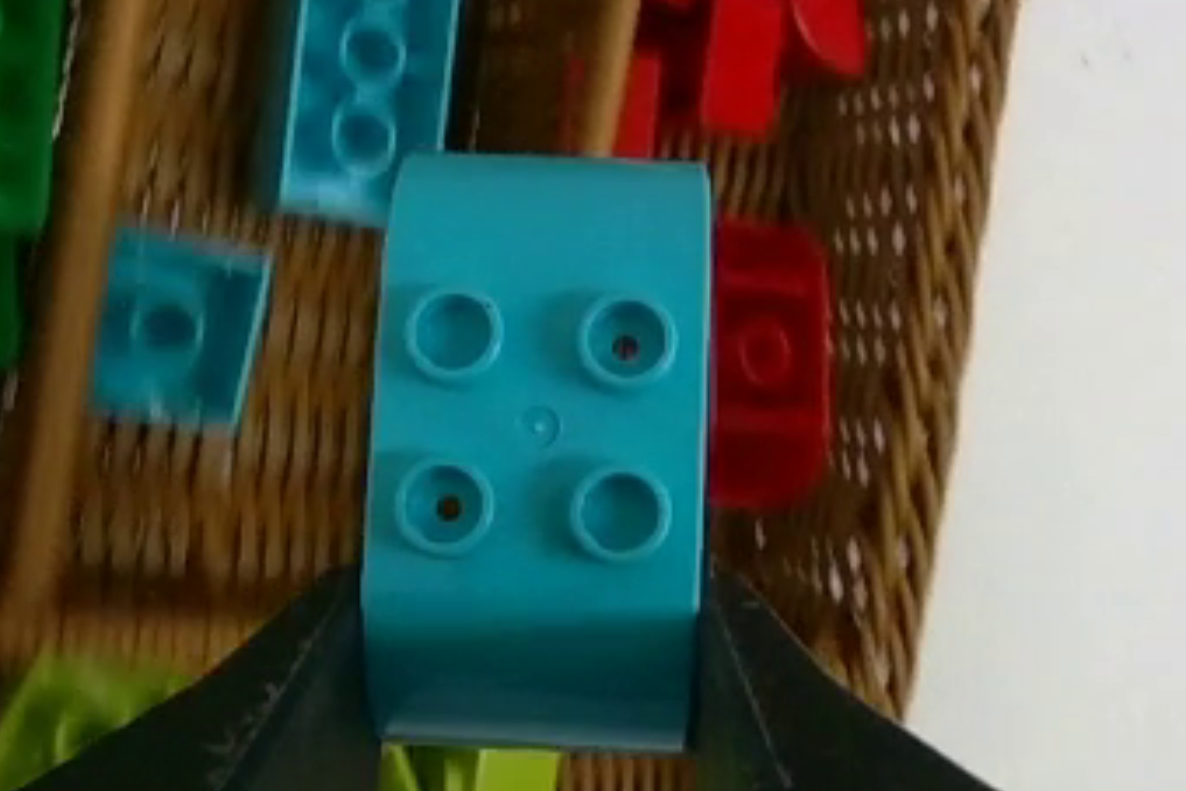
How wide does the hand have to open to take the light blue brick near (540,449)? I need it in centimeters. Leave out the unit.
3.2
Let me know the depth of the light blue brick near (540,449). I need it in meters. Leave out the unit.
0.131
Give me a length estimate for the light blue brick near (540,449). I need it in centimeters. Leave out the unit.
5.8
